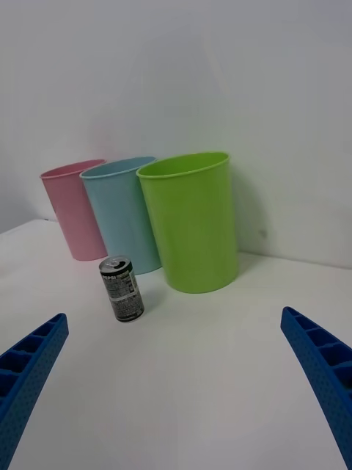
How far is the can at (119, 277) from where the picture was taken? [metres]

I'd say 0.447 metres.

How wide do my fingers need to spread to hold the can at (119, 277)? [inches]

Close to 1.8 inches.

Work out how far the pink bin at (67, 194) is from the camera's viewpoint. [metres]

The depth is 0.657 metres.

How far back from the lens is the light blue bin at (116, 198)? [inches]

About 21.8 inches from the camera.

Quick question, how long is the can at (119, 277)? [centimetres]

Around 11.2 centimetres long.

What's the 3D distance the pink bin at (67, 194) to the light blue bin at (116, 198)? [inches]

Around 6.7 inches.

